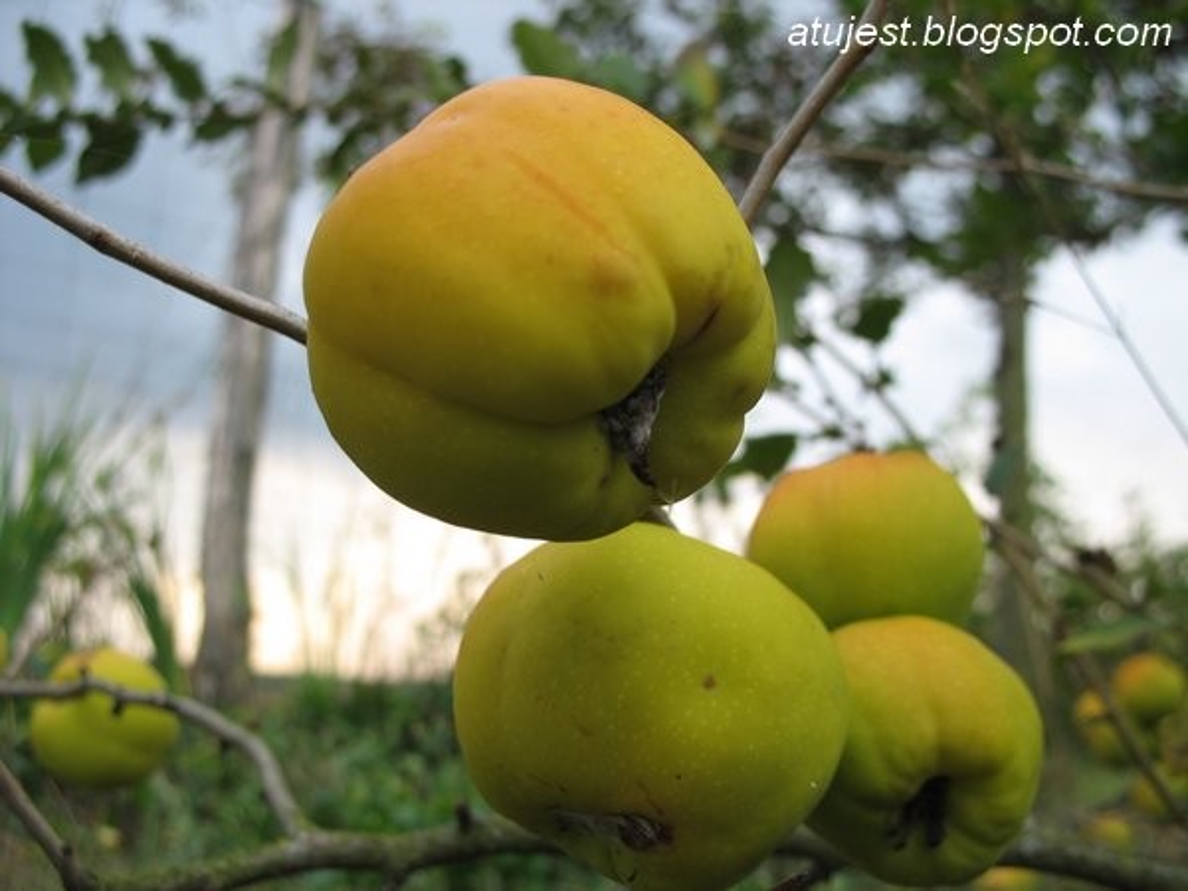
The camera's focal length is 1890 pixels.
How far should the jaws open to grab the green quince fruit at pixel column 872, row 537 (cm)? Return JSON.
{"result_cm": 4.1}
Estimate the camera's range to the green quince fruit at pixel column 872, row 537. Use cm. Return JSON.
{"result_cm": 33.3}
